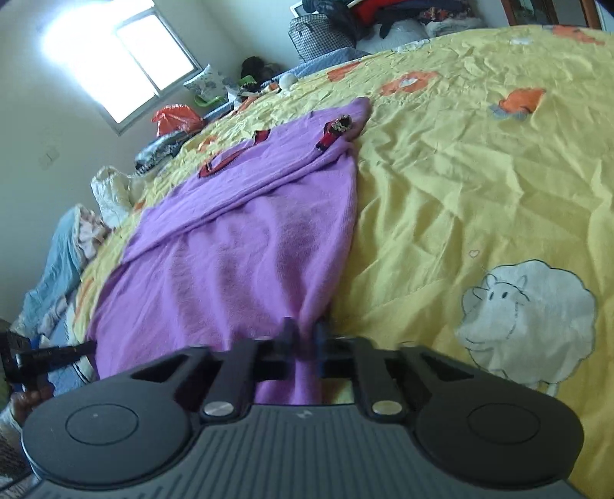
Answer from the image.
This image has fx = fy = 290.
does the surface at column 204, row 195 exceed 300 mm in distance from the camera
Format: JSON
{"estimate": true}
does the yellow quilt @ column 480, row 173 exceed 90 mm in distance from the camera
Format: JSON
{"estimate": true}
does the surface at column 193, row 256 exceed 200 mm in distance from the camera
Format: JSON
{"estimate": true}
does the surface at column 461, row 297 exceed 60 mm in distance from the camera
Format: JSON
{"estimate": true}
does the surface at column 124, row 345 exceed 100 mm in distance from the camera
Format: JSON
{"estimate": true}
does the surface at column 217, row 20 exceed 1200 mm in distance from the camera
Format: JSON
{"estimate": true}
